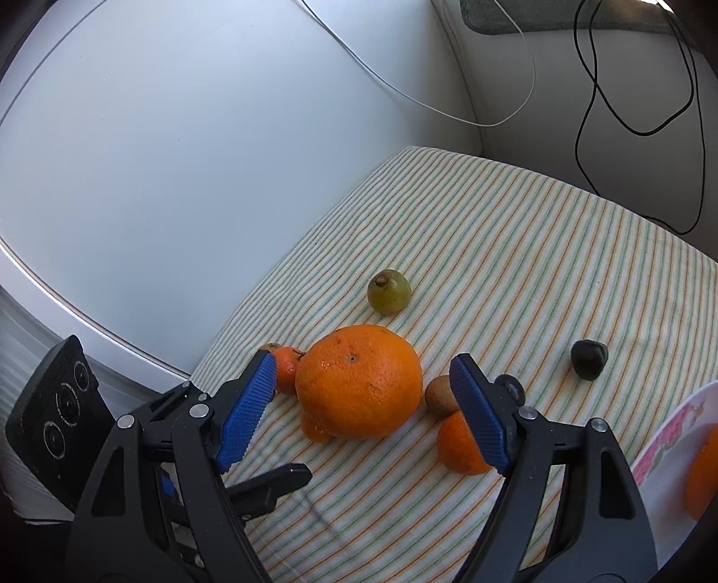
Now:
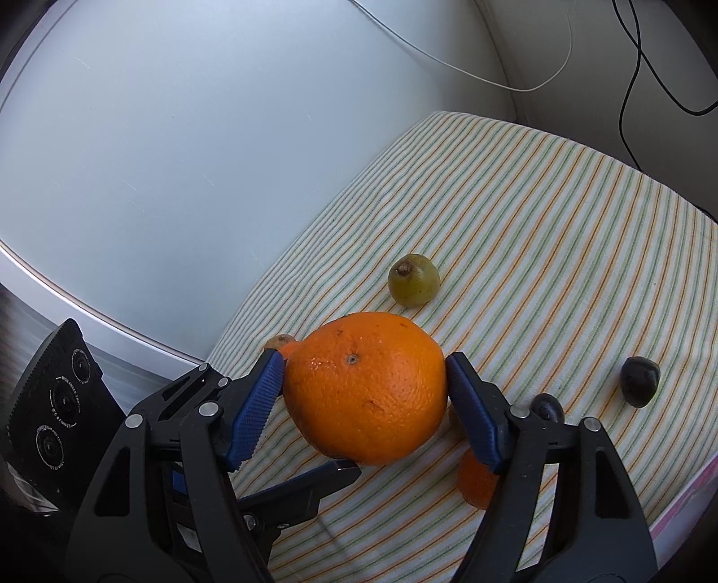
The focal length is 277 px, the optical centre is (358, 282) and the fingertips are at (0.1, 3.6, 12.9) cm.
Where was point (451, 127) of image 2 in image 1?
[422, 161]
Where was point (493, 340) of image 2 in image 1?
[458, 337]
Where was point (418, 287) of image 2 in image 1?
[393, 296]
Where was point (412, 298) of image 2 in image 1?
[388, 306]
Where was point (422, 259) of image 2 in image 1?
[396, 273]
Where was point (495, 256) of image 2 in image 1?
[458, 269]
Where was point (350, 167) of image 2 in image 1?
[331, 196]
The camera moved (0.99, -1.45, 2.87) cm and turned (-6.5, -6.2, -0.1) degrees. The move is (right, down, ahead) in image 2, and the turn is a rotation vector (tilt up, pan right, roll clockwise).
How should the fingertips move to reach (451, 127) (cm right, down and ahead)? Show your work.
In image 1: (422, 161)
Lens distortion: too large to triangulate
Depth: about 23.3 cm
Right of the camera: about 9.3 cm
Down from the camera: about -15.4 cm
From the fingertips = (right, down, depth) - fingertips = (9.3, -15.4, 23.3) - (0.1, 3.6, 12.9) = (9.2, -19.0, 10.4) cm
Between the fingers? no
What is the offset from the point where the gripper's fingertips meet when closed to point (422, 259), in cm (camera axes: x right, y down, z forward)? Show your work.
In image 1: (396, 273)
Lens distortion: small
Corrected for the turn = (396, 273) rotated by (6.5, 6.2, 0.1) degrees = (428, 241)
Disparity in y = 241 - 259 = -18 px
Pixels from centre = 241 - 282 = -41 px
Depth = (focal length * move down - pixels from centre * move ahead) / disparity = (277 * (-1.45) - (-41) * 2.87) / (-18) = (-401.65 - (-117.67)) / (-18) = -283.98 / (-18) = 15.8 cm
Right of the camera = (x - centre x) * depth / focal length = (422 - 358) * 15.8 / 277 = 3.7 cm
Down from the camera = (y - centre y) * depth / focal length = (259 - 282) * 15.8 / 277 = -1.3 cm
From the fingertips = (right, down, depth) - fingertips = (3.7, -1.3, 15.8) - (0.1, 3.6, 12.9) = (3.6, -4.9, 2.9) cm
Between the fingers? no
